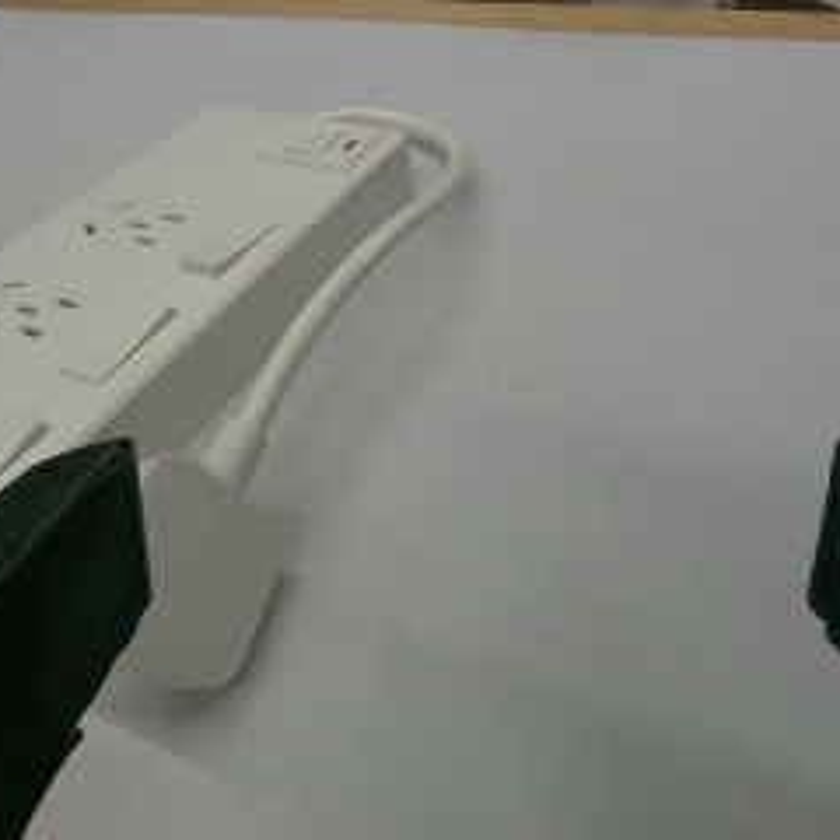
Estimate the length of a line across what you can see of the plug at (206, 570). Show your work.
Real span ≈ 3.8 cm
Edges: (196, 689), (214, 476)
Apparent span = √((214 - 196)² + (689 - 476)²) = 214 px
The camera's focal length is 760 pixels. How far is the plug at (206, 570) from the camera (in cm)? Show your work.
Distance from the camera = focal length · real span / apparent span = 760 · 3.8 / 214 = 13.5 cm
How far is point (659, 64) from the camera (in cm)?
32.1
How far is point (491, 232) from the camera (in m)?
0.246
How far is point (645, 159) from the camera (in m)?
0.267
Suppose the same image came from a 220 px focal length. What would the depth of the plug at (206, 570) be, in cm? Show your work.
Distance from the camera = focal length · real span / apparent span = 220 · 3.8 / 214 = 3.9 cm
